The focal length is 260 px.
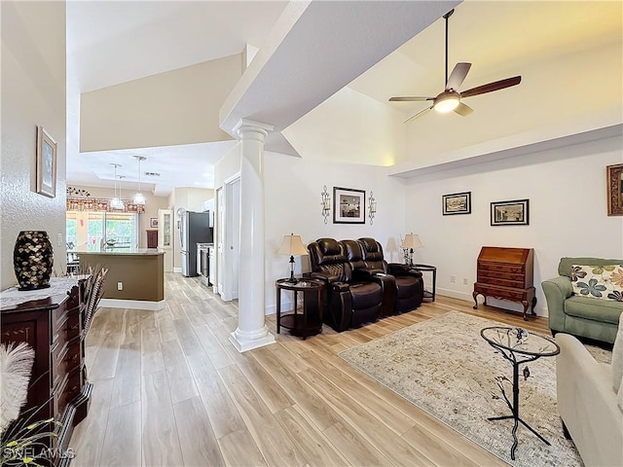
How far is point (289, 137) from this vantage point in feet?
12.5

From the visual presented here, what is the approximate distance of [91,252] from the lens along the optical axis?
441 cm

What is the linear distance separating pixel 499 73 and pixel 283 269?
16.0 ft

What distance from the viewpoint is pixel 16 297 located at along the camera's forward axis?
1.34 metres

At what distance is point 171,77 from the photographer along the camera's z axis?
380cm

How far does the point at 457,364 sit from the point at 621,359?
152 cm

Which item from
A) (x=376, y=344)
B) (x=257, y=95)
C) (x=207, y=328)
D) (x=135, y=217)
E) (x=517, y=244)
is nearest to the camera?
(x=257, y=95)

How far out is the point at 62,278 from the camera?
74.1 inches

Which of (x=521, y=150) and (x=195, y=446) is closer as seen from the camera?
(x=195, y=446)

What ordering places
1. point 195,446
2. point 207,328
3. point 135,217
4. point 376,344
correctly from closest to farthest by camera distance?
point 195,446, point 376,344, point 207,328, point 135,217

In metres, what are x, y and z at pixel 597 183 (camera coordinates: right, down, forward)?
(3.80, -0.67, 3.50)

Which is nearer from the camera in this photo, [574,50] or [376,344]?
[376,344]

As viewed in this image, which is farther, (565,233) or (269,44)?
(565,233)

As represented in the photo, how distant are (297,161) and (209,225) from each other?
4.18m

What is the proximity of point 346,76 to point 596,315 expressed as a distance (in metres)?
3.52

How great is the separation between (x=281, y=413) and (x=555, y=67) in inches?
226

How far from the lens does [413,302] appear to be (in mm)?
4156

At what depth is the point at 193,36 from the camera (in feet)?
10.3

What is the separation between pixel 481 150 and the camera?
13.5 feet

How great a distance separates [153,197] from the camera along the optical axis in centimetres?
945

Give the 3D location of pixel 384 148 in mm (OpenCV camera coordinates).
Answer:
(1599, -1854, 5723)

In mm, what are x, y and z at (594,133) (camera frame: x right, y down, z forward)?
(3495, -1233, 3250)

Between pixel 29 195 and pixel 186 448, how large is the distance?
1884mm
